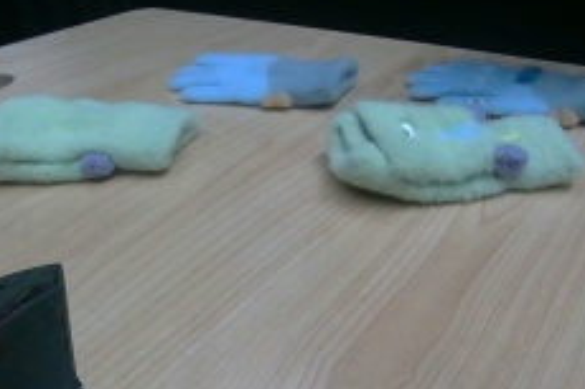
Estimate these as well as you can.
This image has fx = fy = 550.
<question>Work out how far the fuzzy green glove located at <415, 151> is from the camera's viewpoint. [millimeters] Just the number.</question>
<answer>243</answer>
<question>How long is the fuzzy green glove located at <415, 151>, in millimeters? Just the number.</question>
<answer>117</answer>
